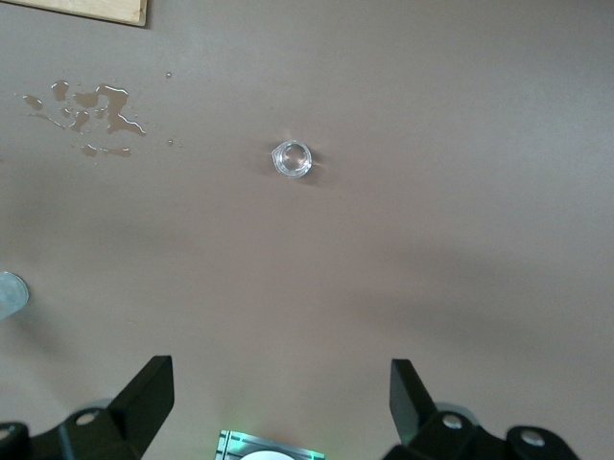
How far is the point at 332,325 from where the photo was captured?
605mm

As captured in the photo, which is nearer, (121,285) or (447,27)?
(447,27)

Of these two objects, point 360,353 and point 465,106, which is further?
point 360,353

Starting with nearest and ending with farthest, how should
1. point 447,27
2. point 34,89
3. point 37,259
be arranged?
point 447,27
point 34,89
point 37,259

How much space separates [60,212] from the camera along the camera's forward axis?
58.5 cm

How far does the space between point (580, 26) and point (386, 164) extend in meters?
0.30

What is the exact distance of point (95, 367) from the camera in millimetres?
657

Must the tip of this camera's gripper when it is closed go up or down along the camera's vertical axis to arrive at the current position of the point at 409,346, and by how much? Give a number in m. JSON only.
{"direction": "down", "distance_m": 0.128}

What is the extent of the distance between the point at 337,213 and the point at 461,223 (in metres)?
0.18

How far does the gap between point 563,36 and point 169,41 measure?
0.52 m

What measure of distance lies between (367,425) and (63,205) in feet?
2.06

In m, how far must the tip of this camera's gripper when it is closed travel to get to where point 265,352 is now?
0.49

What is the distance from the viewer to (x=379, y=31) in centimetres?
48.9

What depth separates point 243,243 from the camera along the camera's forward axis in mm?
579

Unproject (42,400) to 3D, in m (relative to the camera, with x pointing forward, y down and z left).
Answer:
(0.682, 0.313, 0.495)

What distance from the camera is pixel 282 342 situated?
24.39 inches

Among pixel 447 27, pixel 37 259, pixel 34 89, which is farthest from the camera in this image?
pixel 37 259

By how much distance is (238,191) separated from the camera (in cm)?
55.8

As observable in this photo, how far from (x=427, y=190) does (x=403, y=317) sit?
20.7 cm

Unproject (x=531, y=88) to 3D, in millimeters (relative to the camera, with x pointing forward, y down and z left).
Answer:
(495, -193, -298)

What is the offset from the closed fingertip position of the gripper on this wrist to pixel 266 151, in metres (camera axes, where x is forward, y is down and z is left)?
(0.376, -0.176, 0.052)

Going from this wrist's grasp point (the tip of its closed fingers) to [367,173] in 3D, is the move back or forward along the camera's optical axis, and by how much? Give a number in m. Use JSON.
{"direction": "forward", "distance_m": 0.375}

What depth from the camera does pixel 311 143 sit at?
533 mm

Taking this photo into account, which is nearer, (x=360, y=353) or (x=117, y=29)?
(x=117, y=29)

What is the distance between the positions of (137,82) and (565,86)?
58.9 centimetres

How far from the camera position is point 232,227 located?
0.57 m

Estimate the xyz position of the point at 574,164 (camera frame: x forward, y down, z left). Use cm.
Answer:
(51.6, -9.5, -37.1)
